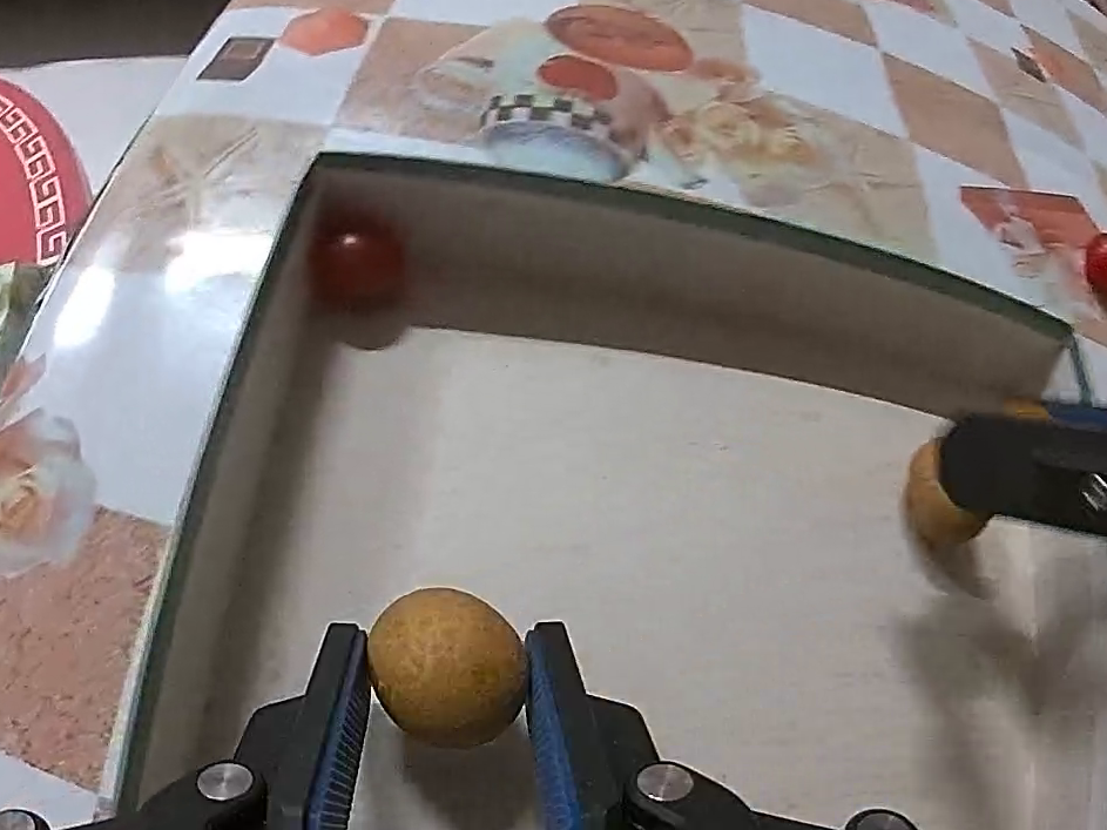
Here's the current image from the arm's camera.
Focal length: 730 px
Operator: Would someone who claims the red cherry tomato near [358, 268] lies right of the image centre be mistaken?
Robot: yes
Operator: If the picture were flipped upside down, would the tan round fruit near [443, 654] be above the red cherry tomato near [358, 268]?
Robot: yes
